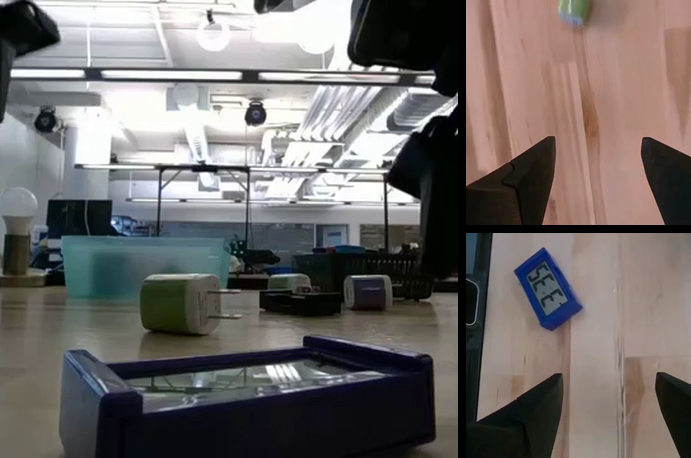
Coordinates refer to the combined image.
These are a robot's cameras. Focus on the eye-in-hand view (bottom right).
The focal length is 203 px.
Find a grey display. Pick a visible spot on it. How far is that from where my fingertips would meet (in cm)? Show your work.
Where the fingertips would meet: pixel (614, 380), depth ≈ 10.9 cm
Grey display: pixel (547, 288), depth ≈ 16.8 cm
Ahead = object depth - fingertip depth = 16.8 - 10.9 = 5.9 cm
Right of the fingertips ≈ -5.0 cm
Down from the fingertips ≈ -6.6 cm
Straight-line distance = √(ahead² + right² + down²) = √(5.9² + (-5.0)² + (-6.6)²) = 10.2 cm
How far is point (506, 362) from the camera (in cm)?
18.5
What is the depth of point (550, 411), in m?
0.081
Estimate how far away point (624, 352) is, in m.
0.151
